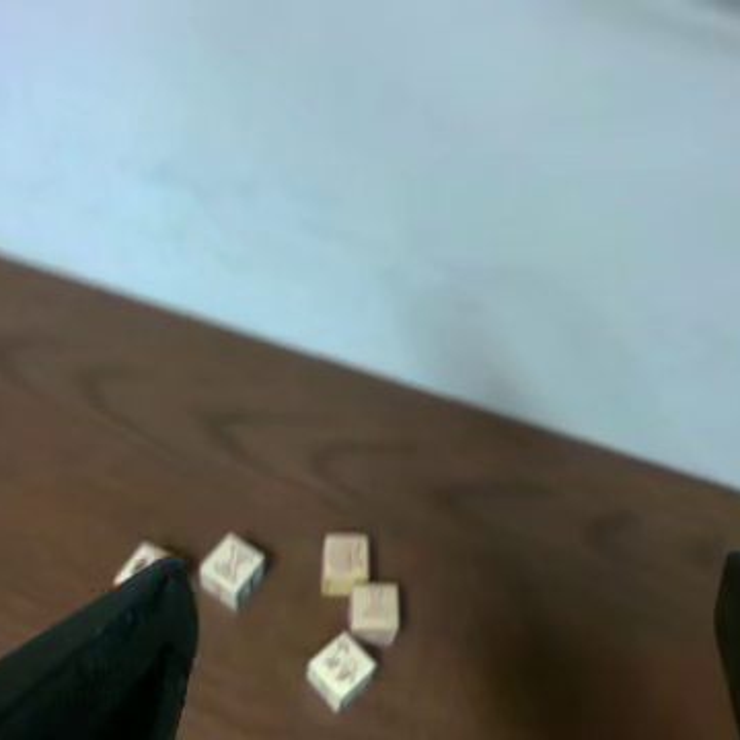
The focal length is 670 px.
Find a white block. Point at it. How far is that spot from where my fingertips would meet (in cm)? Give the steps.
Where the fingertips would meet: pixel (442, 611), depth ≈ 9.5 cm
White block: pixel (342, 667), depth ≈ 40.8 cm
Ahead = object depth - fingertip depth = 40.8 - 9.5 = 31.3 cm
Right of the fingertips ≈ -6.2 cm
Down from the fingertips ≈ 14.9 cm
Distance = sqrt(ahead^2 + right^2 + down^2) = sqrt(31.3^2 + (-6.2)^2 + 14.9^2) = 35.2 cm
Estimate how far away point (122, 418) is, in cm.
52.7
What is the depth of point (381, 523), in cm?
51.3
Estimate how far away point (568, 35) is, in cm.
37.7
